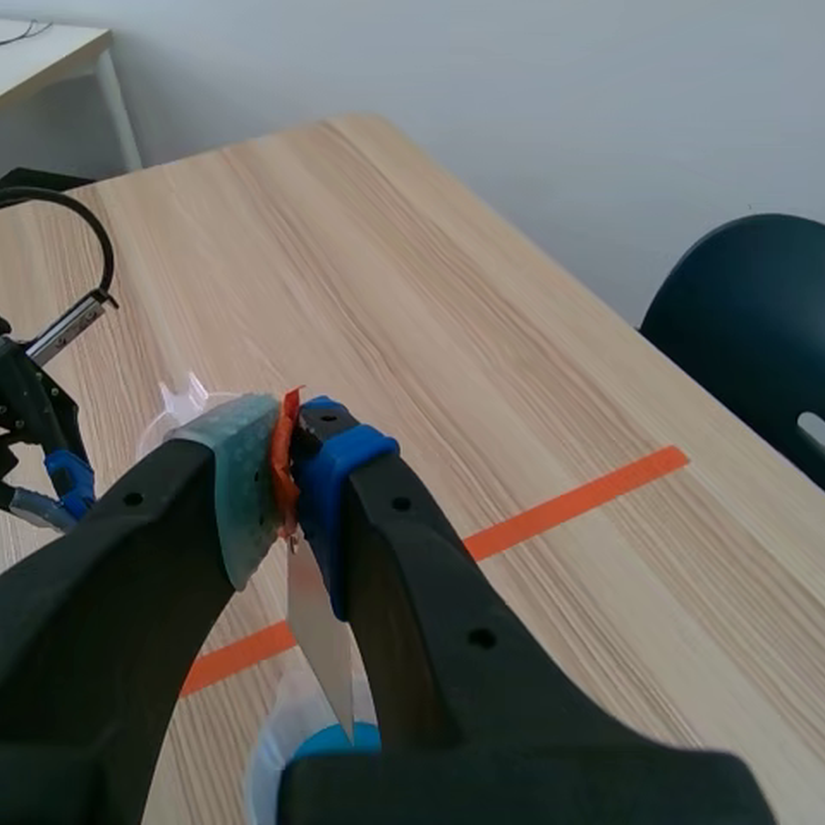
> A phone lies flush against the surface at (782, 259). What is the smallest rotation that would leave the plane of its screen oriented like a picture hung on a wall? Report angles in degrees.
34°
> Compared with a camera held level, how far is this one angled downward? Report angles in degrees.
49°
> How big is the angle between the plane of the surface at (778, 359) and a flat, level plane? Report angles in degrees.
76°
